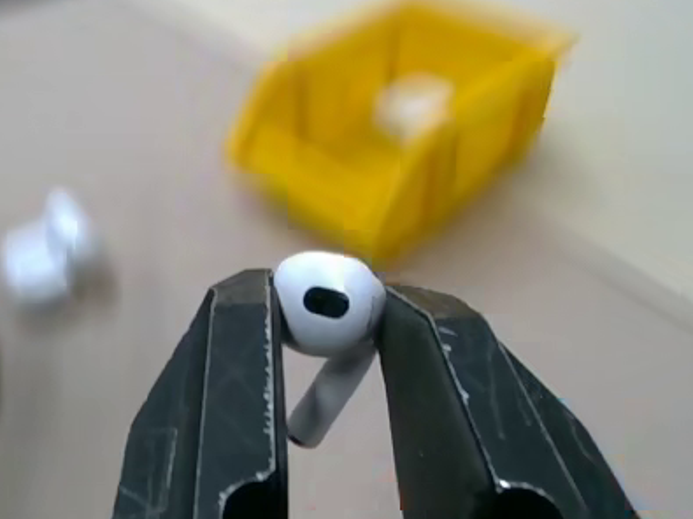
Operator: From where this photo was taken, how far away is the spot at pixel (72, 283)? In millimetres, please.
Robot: About 342 millimetres.
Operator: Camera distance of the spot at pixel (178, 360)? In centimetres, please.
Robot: About 7.1 centimetres.
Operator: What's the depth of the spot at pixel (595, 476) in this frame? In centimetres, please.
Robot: About 6.4 centimetres.
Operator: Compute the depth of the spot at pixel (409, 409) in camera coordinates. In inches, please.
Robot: About 3.2 inches.
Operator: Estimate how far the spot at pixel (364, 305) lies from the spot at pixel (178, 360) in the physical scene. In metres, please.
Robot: About 0.032 metres.
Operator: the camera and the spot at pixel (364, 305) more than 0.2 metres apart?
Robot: Nope.
